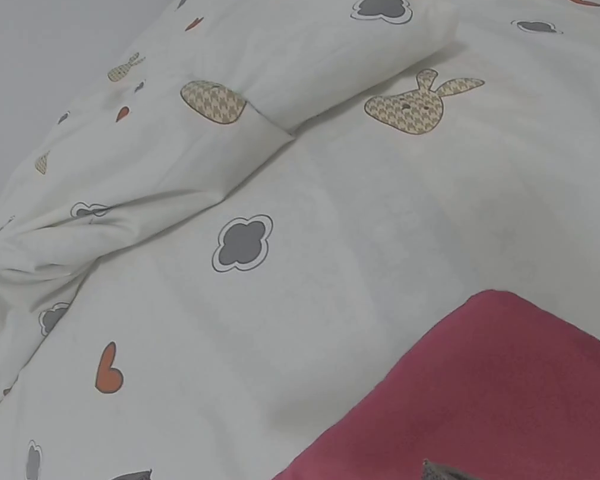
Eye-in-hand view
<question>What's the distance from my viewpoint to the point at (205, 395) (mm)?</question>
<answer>around 148 millimeters</answer>
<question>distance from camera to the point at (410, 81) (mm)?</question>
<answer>around 231 millimeters</answer>
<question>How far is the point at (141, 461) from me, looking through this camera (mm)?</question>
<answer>around 138 millimeters</answer>
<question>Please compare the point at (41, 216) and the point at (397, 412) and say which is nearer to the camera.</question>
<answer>the point at (397, 412)</answer>
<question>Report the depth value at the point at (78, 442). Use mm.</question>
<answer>around 165 millimeters</answer>
